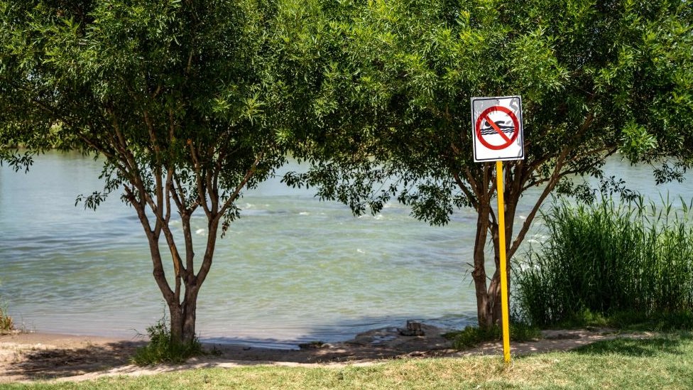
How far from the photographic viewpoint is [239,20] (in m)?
10.4

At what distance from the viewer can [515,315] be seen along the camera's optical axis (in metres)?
14.3

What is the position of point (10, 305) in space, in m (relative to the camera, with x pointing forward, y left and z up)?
(19.38, 7.99, -2.63)

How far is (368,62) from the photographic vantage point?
391 inches

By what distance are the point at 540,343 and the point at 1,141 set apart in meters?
8.26

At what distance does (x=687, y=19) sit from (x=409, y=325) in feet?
24.7

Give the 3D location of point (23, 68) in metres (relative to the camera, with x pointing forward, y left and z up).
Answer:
(10.20, 4.04, 1.58)

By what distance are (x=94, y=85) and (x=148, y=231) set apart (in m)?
2.89

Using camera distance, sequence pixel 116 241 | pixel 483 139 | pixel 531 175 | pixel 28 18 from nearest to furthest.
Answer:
pixel 483 139 → pixel 28 18 → pixel 531 175 → pixel 116 241

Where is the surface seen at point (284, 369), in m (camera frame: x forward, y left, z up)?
(9.82, 0.75, -2.10)

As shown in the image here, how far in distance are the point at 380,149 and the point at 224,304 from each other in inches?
358

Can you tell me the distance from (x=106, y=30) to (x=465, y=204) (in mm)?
6580

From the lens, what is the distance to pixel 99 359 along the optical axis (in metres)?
13.1

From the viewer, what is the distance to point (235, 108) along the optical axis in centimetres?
962

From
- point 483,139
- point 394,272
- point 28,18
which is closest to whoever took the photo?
point 483,139

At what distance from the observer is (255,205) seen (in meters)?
37.8

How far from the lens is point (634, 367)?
8992mm

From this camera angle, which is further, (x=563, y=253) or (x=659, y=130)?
(x=563, y=253)

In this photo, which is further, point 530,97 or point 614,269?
point 614,269

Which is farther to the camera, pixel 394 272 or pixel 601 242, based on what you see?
pixel 394 272

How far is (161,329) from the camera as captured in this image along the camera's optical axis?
12117 mm

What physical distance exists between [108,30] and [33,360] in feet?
20.4

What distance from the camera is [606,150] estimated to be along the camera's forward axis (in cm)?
1181
